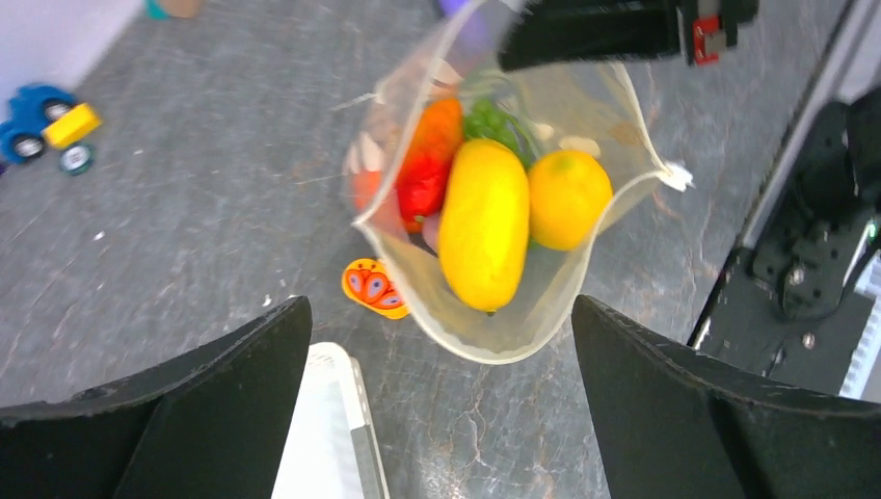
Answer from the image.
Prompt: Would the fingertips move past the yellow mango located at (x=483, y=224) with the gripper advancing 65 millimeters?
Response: No

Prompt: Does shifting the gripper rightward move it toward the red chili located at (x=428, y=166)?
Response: No

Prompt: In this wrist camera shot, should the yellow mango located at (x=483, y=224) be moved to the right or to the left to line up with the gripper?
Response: Left

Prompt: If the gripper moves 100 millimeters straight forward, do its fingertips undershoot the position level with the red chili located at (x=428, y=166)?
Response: Yes

